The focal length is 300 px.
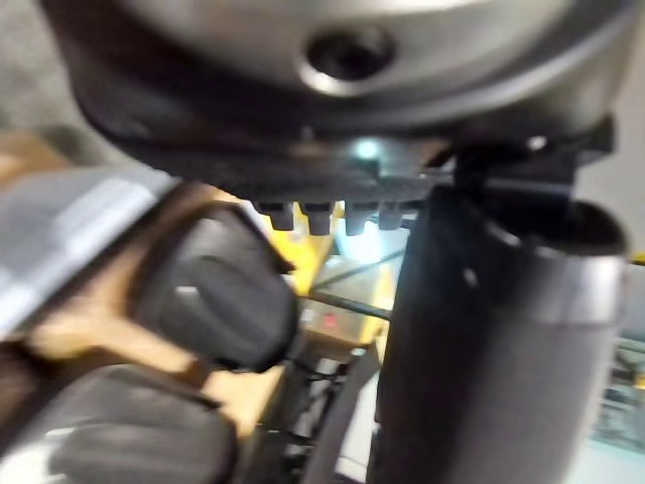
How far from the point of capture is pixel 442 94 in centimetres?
4.1

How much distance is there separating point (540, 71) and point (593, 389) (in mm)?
46

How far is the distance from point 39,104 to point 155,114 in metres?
0.865

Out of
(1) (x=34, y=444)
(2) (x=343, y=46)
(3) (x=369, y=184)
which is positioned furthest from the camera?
(1) (x=34, y=444)

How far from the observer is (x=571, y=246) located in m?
0.041

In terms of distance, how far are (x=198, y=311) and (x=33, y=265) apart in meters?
0.155

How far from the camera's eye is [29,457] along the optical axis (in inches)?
9.16

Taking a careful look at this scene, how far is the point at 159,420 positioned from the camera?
0.346 meters

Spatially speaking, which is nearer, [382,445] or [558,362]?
[558,362]

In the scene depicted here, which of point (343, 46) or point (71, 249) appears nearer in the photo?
point (343, 46)

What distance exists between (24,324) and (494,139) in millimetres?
336

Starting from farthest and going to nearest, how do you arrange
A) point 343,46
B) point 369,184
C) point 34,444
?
point 34,444, point 369,184, point 343,46

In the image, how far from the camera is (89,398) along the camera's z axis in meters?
0.271

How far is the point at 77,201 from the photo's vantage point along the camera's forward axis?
0.270 metres

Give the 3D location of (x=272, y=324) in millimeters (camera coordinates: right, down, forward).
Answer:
(-105, 106, 494)

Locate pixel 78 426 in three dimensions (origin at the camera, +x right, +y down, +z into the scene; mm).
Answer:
(-229, 147, 265)

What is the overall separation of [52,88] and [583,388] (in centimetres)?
93.8

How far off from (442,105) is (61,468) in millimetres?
392

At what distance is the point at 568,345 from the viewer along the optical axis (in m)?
0.042

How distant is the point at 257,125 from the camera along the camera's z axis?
0.150 feet

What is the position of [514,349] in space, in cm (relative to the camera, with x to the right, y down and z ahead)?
(2.5, 1.3, 4.3)

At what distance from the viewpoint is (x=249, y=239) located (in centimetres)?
41.0

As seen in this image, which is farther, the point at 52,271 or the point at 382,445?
the point at 52,271
